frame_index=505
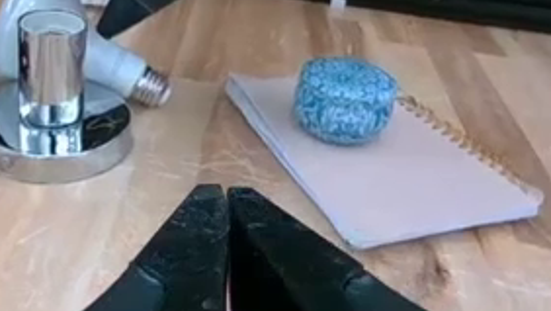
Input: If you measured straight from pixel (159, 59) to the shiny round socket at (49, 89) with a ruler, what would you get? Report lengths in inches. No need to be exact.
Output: 7
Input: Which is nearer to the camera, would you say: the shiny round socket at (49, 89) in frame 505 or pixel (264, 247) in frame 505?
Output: pixel (264, 247) in frame 505
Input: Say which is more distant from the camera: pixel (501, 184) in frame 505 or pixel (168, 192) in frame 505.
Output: pixel (501, 184) in frame 505
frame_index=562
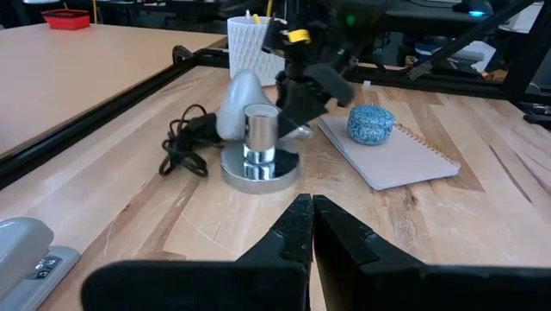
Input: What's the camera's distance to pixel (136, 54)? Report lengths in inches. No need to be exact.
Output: 30
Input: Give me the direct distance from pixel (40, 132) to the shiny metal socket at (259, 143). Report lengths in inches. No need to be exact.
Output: 13
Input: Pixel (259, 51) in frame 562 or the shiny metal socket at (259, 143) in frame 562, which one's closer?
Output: shiny metal socket at (259, 143) in frame 562
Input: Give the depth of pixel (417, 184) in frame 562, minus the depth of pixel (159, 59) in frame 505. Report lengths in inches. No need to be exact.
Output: -6
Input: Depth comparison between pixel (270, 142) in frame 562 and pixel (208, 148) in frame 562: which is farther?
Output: pixel (208, 148) in frame 562
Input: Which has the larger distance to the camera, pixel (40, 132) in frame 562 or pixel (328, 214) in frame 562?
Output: pixel (40, 132) in frame 562
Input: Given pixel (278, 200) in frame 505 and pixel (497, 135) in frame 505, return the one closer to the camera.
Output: pixel (278, 200) in frame 505
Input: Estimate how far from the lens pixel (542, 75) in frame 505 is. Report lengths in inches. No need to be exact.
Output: 24
